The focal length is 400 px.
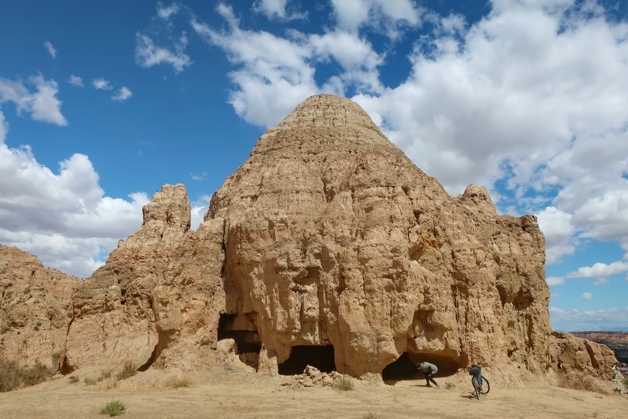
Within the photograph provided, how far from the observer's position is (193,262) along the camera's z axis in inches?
709

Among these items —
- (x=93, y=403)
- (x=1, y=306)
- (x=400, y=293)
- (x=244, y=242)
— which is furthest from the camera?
(x=1, y=306)

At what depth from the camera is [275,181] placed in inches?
756

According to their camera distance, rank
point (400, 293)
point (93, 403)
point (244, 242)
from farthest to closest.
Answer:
point (244, 242) > point (400, 293) > point (93, 403)

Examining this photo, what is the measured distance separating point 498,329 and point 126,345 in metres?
16.1

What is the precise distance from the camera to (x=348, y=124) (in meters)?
22.9

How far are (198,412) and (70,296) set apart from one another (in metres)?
21.8

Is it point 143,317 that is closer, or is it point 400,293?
point 400,293

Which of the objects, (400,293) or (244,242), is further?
(244,242)

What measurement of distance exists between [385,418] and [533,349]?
10.7 meters

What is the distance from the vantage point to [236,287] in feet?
60.8

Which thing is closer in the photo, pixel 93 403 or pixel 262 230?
pixel 93 403

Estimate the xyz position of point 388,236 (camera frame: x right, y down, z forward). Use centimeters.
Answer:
(296, 107, 1592)

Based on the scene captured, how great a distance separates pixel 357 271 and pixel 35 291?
783 inches

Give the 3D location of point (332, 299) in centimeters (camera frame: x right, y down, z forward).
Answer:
(72, 347, 1547)

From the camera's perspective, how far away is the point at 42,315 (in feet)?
73.6

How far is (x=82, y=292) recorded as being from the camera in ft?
60.2

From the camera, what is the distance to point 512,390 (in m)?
14.6

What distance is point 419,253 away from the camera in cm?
1653

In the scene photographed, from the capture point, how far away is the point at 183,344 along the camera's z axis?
1631 cm

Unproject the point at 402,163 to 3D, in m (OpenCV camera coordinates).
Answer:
(4.30, -2.22, 19.27)

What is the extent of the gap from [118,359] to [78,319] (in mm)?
2658

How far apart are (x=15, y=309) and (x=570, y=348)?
2826cm
